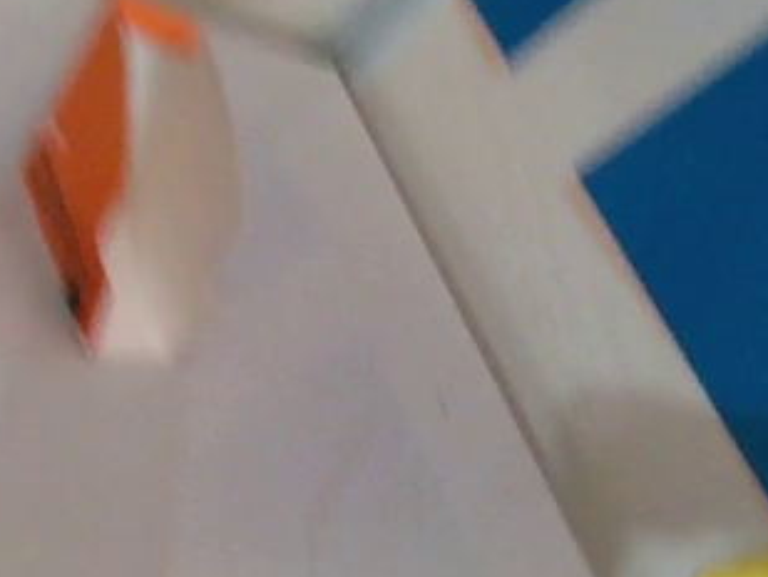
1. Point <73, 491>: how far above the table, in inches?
0.0
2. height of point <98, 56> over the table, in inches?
4.0
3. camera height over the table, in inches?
14.1
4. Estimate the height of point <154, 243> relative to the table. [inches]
2.7
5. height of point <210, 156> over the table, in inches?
4.2
